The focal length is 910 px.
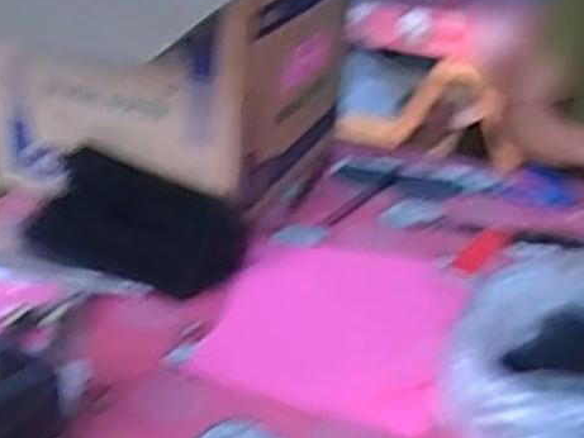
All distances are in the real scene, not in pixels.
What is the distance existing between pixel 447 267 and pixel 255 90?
30.0cm

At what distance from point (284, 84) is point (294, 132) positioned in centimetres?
11.1

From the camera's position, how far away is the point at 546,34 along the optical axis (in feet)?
5.018

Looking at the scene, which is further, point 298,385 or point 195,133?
point 195,133

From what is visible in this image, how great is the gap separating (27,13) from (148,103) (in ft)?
0.641

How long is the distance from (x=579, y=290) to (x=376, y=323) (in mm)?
194

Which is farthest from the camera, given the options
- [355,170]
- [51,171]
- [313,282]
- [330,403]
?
[355,170]

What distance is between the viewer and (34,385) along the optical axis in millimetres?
662

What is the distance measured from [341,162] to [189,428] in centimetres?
65.2

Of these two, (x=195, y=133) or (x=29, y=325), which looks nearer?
(x=29, y=325)

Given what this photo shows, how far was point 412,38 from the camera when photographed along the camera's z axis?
92.09 inches

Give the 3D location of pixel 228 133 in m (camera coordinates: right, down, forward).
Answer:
(-0.072, -0.095, 1.024)

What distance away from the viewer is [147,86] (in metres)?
1.041

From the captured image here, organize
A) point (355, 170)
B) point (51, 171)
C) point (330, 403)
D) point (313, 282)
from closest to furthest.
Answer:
point (330, 403) → point (313, 282) → point (51, 171) → point (355, 170)

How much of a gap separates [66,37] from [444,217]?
534 millimetres

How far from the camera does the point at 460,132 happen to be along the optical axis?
267.6 cm

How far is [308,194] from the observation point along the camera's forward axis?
1245 mm

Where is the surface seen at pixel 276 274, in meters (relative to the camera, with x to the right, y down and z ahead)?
(-0.018, 0.062, 1.020)

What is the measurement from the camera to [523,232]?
1.189m

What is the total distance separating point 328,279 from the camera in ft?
3.349

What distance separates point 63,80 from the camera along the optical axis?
1099 mm

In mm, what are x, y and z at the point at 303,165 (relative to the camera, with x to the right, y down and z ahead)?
(15, -76, 1315)

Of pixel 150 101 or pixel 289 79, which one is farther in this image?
pixel 289 79
